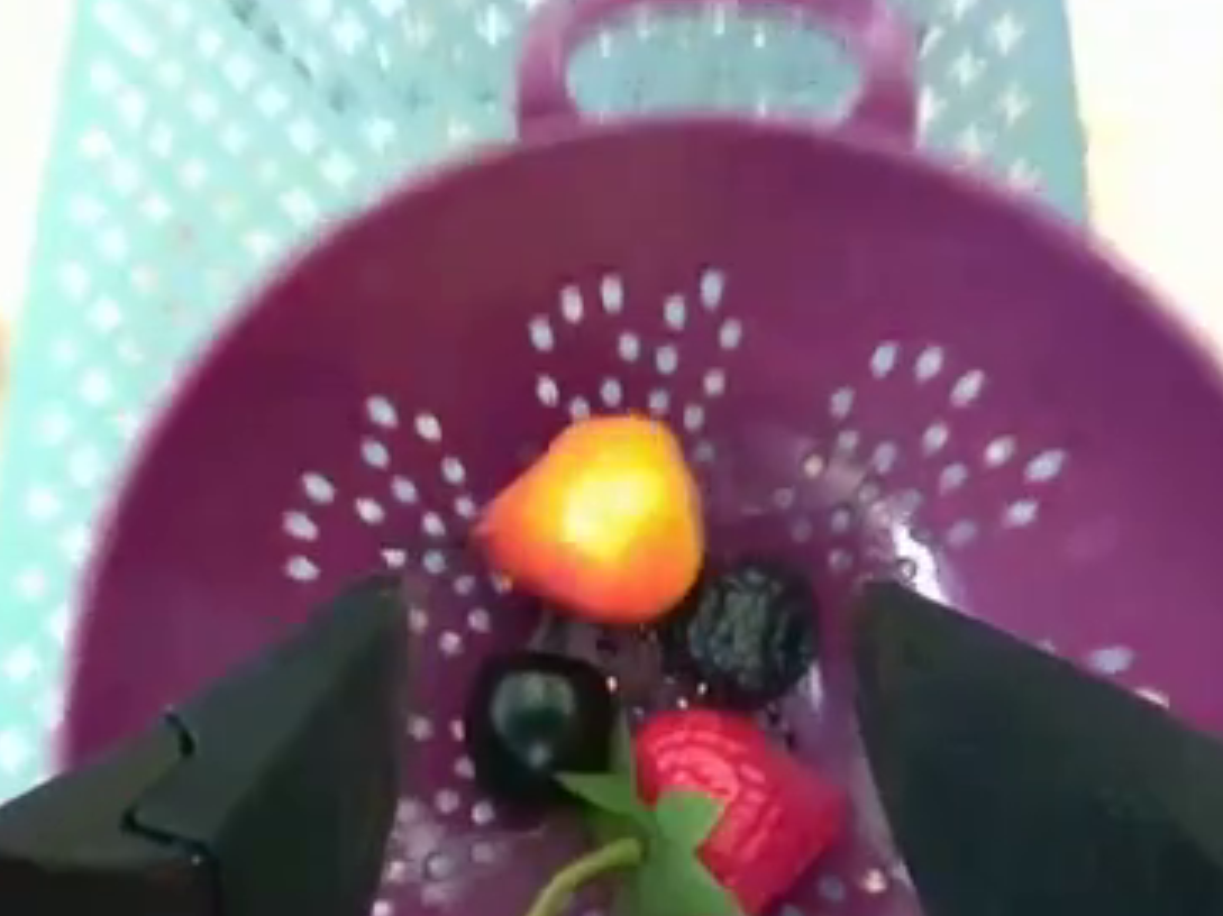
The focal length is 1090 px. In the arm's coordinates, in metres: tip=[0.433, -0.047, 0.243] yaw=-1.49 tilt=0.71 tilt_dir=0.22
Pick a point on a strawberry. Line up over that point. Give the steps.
Strawberry: pixel (726, 793)
Going straight down, the gripper lands at: (648, 697)
Gap right in the image ≈ 0.011 m
Gap up in the image ≈ -0.015 m
Image right, in the arm's axes = (cos(yaw), sin(yaw)) = (cos(-1.49), sin(-1.49)) = (0.081, -0.997)
Image up, in the arm's axes = (-sin(yaw), cos(yaw)) = (0.997, 0.081)
Move = gap right × image right + gap up × image up = 0.011 × (0.081, -0.997) + (-0.015) × (0.997, 0.081) = (-0.014, -0.012) m
New position = tip + move = (0.433, -0.047) + (-0.014, -0.012) = (0.419, -0.059) m
Length of the move = √((-0.014)² + (-0.012)²) = 0.018 m
Lined up to begin with (within 0.02 m)? 0.018 < 0.02, so yes
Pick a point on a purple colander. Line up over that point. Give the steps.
Purple colander: pixel (796, 520)
Going straight down, the gripper lands at: (648, 697)
Gap right in the image ≈ 0.025 m
Gap up in the image ≈ 0.027 m
Image right, in the arm's axes = (cos(yaw), sin(yaw)) = (cos(-1.49), sin(-1.49)) = (0.081, -0.997)
Image up, in the arm's axes = (-sin(yaw), cos(yaw)) = (0.997, 0.081)
Move = gap right × image right + gap up × image up = 0.025 × (0.081, -0.997) + 0.027 × (0.997, 0.081) = (0.029, -0.023) m
New position = tip + move = (0.433, -0.047) + (0.029, -0.023) = (0.462, -0.070) m
Length of the move = √(0.029² + (-0.023)²) = 0.037 m
Lined up to begin with (within 0.02 m)? 0.037 ≥ 0.02, so no
